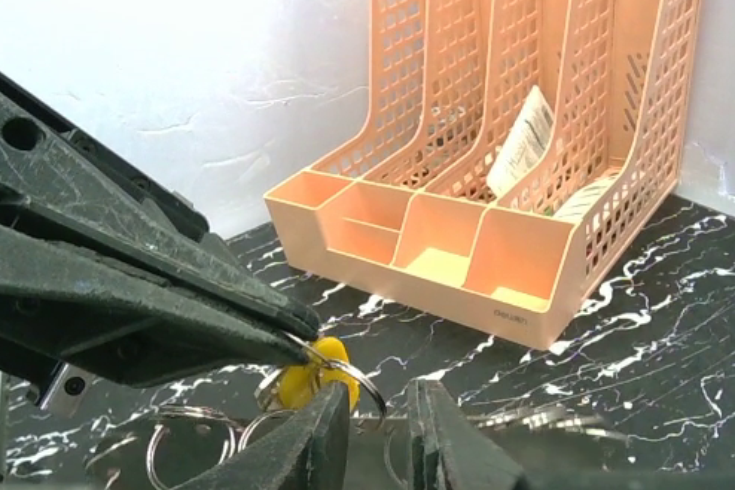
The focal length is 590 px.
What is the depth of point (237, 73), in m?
0.68
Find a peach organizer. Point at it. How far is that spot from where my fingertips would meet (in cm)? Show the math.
Where the fingertips would meet: at (376, 389), depth ≈ 14.9 cm
Peach organizer: at (396, 216), depth ≈ 57.6 cm
Ahead = object depth - fingertip depth = 57.6 - 14.9 = 42.7 cm
Right of the fingertips ≈ -0.4 cm
Down from the fingertips ≈ -12.1 cm
Distance = √(ahead² + right² + down²) = √(42.7² + (-0.4)² + (-12.1)²) = 44.4 cm
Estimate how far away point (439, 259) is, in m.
0.57
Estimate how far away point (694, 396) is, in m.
0.42
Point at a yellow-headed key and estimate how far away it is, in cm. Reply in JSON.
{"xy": [299, 383], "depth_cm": 14.4}
